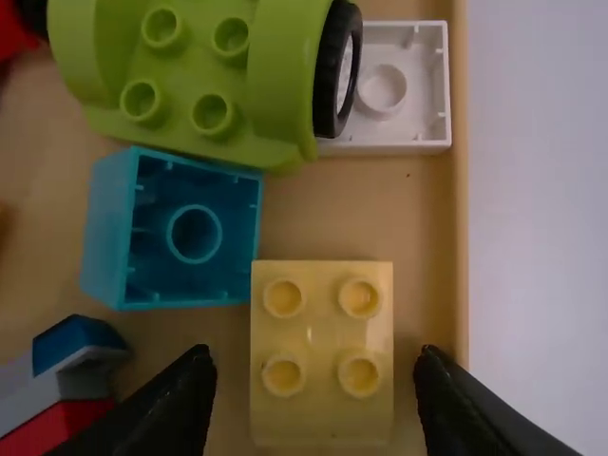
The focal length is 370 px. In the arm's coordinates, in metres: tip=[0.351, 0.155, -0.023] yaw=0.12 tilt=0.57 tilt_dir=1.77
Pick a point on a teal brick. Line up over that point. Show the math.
Teal brick: at (194, 234)
Where the gripper would land: (314, 366)
Offset right in the picture: about -0.027 m
Offset up in the picture: about 0.033 m
Picture right, in the arm's axes = (cos(yaw), sin(yaw)) = (cos(0.12), sin(0.12)) = (0.993, 0.120)
Picture up, in the arm's axes = (-sin(yaw), cos(yaw)) = (-0.120, 0.993)
Move = offset right * picture right + offset up * picture up = -0.027 * (0.993, 0.120) + 0.033 * (-0.120, 0.993) = (-0.031, 0.030) m
Target = tip + move = (0.351, 0.155) + (-0.031, 0.030) = (0.320, 0.185) m
Distance to move = sqrt((-0.031)^2 + 0.030^2) = 0.043 m
Already lined up (within 0.02 m)? 0.043 >= 0.02, so no
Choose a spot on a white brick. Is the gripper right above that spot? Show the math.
White brick: at (418, 85)
Where the gripper would land: (314, 366)
Offset right in the picture: about 0.028 m
Offset up in the picture: about 0.071 m
Picture right, in the arm's axes = (cos(yaw), sin(yaw)) = (cos(0.12), sin(0.12)) = (0.993, 0.120)
Picture up, in the arm's axes = (-sin(yaw), cos(yaw)) = (-0.120, 0.993)
Move = offset right * picture right + offset up * picture up = 0.028 * (0.993, 0.120) + 0.071 * (-0.120, 0.993) = (0.019, 0.074) m
Target = tip + move = (0.351, 0.155) + (0.019, 0.074) = (0.370, 0.229) m
Distance to move = sqrt(0.019^2 + 0.074^2) = 0.076 m
Lined up (within 0.02 m)? 0.076 >= 0.02, so no
